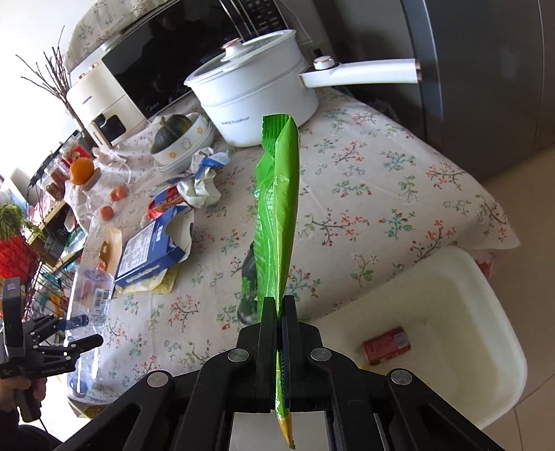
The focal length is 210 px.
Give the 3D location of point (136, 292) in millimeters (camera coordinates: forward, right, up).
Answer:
(376, -244, -102)

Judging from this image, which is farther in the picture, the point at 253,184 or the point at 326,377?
the point at 253,184

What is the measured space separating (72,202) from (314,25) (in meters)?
1.107

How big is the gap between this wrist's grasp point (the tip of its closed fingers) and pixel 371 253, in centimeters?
15.8

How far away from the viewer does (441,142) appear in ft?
1.377

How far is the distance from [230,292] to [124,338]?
214mm

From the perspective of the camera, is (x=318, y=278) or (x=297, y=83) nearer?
(x=318, y=278)

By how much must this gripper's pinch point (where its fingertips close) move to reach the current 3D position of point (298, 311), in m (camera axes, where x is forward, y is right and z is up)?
(0.119, 0.020, -0.043)

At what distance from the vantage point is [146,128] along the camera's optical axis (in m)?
0.673

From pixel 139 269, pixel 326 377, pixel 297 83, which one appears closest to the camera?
pixel 326 377

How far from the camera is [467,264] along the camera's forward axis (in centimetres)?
24.0

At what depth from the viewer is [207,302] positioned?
0.303m

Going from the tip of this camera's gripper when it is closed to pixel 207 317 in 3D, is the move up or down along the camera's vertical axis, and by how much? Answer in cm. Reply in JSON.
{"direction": "down", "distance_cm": 6.7}

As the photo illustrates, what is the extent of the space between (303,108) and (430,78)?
25.8 cm

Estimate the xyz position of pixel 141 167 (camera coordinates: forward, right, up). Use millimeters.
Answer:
(687, -426, 207)

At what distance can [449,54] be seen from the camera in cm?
27.4

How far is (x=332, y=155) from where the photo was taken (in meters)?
0.374

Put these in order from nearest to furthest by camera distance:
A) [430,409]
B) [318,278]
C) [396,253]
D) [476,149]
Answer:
1. [430,409]
2. [396,253]
3. [318,278]
4. [476,149]

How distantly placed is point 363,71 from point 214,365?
16.60 inches

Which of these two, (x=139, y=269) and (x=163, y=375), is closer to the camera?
(x=163, y=375)

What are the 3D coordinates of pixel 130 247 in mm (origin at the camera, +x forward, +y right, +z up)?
(392, -261, -25)

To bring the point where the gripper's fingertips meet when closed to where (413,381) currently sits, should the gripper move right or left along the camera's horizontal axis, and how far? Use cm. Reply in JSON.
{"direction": "right", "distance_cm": 4.3}

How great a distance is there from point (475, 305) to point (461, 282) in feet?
0.119

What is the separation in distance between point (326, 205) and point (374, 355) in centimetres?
30.7

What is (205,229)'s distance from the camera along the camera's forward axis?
0.391 metres

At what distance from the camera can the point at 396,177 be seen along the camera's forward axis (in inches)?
11.65

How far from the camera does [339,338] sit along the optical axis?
34.5 cm
